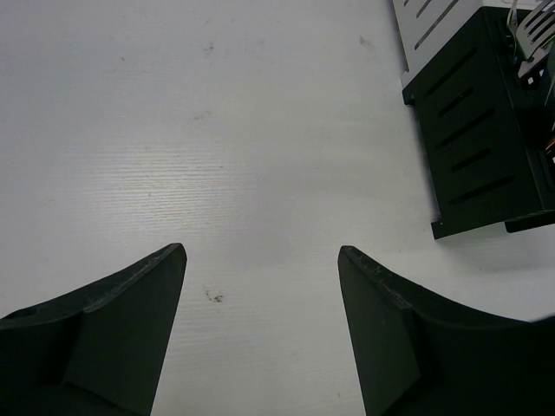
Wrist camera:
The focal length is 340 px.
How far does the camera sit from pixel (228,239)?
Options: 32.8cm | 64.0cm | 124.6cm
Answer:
32.8cm
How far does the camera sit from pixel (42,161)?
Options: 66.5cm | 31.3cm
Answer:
31.3cm
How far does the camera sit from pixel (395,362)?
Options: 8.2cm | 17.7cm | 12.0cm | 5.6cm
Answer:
8.2cm
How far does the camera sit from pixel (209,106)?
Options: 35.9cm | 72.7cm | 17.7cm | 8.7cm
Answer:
35.9cm
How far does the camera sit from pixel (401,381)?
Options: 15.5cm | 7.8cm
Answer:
7.8cm
